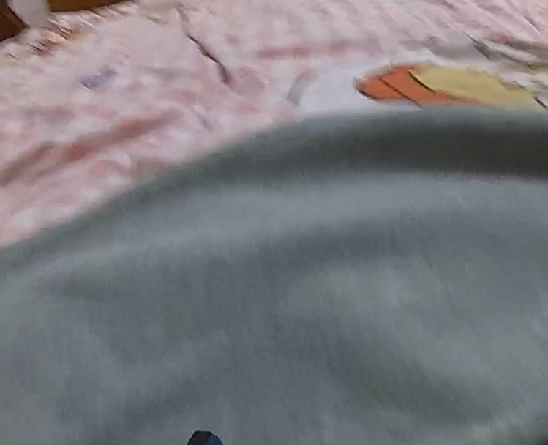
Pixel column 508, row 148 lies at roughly 7 inches from the camera.
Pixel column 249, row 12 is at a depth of 25 inches.
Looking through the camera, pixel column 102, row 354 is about 5 inches away.
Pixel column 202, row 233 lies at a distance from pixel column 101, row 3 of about 92 inches.
